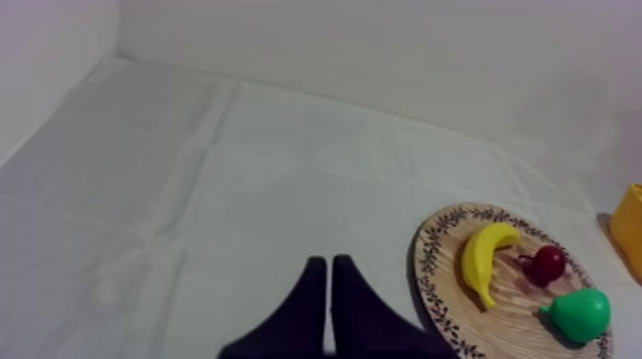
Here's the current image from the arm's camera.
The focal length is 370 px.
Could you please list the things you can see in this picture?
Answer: I can see a round wooden board with a patterned rim holding a yellow banana, a dark red fruit and a green pear-shaped fruit, plus a yellow object at the right edge, a pale covered surface and the dark gripper fingers.
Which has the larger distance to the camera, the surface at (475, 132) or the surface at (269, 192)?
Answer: surface at (475, 132)
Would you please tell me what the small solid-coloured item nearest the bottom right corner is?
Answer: It is a green fruit shaped like a pear, which may be a toy.
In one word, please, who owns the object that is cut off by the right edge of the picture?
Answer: Unknown
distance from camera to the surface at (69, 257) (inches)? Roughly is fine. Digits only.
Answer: 11
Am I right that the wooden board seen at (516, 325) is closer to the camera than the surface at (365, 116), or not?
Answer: Yes.
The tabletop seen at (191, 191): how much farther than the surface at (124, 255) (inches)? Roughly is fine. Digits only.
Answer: 4
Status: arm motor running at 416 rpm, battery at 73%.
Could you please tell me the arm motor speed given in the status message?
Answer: 416 rpm
